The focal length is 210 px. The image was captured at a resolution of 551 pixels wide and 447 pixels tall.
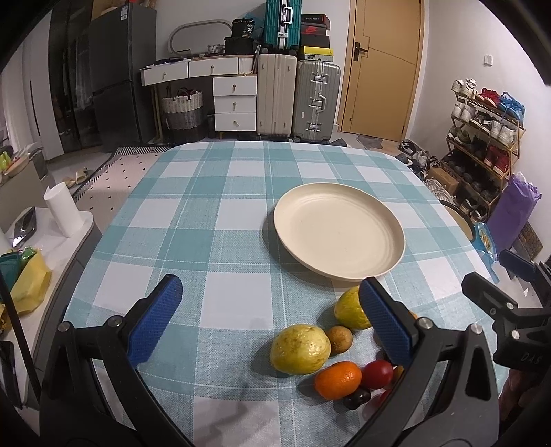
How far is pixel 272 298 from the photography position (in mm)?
251

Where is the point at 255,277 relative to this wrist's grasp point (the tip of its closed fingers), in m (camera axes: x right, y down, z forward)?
(-0.020, 0.049, 0.143)

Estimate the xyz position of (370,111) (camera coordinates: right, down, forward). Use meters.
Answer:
(1.417, -1.472, 2.492)

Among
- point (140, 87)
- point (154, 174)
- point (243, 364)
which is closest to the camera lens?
point (243, 364)

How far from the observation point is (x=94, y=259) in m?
0.26

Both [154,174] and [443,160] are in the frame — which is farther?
[443,160]

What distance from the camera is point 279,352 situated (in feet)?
0.50

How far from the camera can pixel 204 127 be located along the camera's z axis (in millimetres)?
2110

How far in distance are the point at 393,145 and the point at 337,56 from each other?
1.48 meters

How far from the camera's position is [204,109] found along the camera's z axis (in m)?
2.03

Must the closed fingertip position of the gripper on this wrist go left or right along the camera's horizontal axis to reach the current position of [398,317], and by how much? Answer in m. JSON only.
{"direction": "right", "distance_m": 0.050}

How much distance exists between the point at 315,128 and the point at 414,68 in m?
2.03

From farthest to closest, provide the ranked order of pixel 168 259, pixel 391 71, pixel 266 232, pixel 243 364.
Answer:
pixel 391 71 → pixel 266 232 → pixel 168 259 → pixel 243 364

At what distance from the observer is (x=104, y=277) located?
239 millimetres

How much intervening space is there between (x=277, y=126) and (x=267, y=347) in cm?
214.6

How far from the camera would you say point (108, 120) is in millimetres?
1721

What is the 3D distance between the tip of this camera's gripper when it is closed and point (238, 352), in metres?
0.14

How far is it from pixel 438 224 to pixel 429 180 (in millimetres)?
1654

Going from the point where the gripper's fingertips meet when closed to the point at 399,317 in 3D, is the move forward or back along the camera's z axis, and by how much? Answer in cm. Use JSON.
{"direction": "back", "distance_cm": 6.7}

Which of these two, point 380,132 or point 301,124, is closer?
point 301,124

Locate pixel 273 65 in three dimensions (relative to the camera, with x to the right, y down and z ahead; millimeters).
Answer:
(29, -1404, 1629)

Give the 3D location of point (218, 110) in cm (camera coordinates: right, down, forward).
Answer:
(-52.6, -106.1, 191.5)

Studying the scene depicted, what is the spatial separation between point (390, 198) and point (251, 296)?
1.260 ft

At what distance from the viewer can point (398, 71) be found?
2.04 m

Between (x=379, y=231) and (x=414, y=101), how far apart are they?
128.38 inches

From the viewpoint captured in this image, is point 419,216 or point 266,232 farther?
point 419,216

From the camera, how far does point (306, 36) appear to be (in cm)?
155.4
